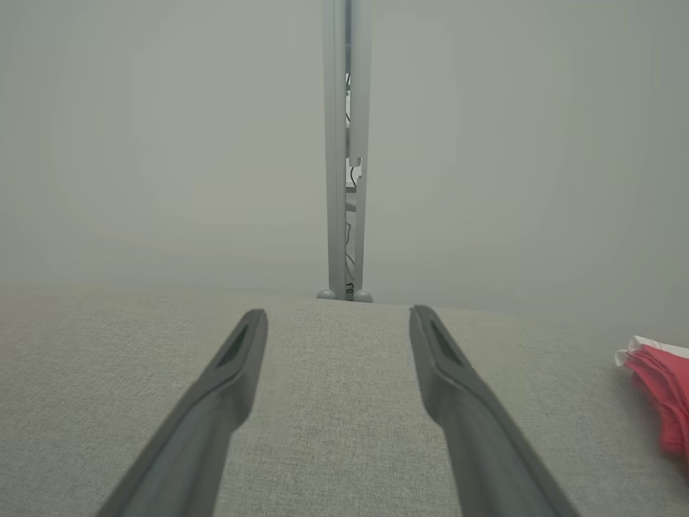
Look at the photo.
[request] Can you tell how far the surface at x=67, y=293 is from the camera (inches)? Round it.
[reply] The camera is 18 in from the surface at x=67, y=293.
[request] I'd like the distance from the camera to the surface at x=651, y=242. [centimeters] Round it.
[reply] It's roughly 60 cm from the lens.
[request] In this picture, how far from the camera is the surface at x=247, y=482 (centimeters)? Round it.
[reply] Around 20 cm.
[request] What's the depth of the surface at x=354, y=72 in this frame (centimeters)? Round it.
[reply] About 59 cm.
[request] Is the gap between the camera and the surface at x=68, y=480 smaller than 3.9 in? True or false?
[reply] False.
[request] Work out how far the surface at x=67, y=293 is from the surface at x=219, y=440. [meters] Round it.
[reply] About 0.51 m.
